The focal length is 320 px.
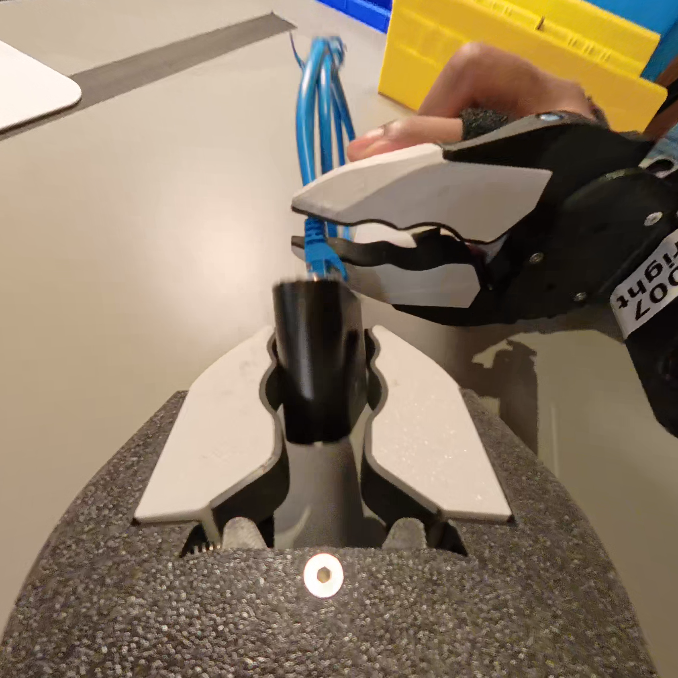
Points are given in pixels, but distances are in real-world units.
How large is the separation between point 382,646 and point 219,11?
0.644 metres

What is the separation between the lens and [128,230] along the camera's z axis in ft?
0.728

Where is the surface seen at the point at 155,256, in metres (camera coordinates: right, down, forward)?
(-0.124, -0.055, 0.216)

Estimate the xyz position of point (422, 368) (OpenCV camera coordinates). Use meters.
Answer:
(0.026, 0.010, 0.102)

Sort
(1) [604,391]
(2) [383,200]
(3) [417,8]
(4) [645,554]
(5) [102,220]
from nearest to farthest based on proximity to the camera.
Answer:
(2) [383,200]
(4) [645,554]
(5) [102,220]
(1) [604,391]
(3) [417,8]

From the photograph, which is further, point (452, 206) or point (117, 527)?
point (452, 206)

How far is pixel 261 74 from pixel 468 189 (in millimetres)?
383

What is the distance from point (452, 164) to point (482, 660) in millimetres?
127

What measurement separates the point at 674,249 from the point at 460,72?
11.1cm

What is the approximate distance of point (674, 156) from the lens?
3033mm

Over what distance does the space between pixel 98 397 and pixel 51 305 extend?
2.66 inches

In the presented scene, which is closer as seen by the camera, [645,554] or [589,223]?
[589,223]

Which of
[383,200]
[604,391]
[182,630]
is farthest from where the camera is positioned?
[604,391]

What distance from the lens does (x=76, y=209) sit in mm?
221

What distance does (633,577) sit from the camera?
17.8 cm

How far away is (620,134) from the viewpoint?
0.380 feet

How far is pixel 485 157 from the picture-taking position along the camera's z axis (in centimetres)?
11.5

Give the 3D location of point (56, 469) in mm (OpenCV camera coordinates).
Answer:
(-130, 60, 140)

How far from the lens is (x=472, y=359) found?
9.19 inches

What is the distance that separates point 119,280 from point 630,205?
10.19 inches

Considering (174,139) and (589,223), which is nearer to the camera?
(589,223)

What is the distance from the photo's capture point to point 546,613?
0.148 ft

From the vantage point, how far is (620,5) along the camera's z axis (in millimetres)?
612
